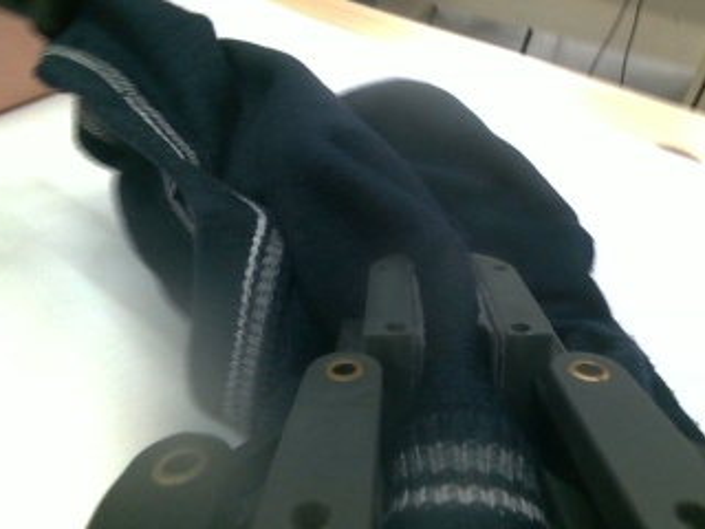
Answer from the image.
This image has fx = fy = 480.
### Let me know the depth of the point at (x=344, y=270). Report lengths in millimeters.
~130 millimeters

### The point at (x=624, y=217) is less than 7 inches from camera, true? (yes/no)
no

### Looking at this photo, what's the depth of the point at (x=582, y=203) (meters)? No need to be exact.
~0.28 meters

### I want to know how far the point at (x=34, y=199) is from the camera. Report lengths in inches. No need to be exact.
~13 inches

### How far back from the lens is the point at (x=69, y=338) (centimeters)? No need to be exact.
~25 centimeters

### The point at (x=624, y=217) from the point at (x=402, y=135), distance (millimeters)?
~141 millimeters

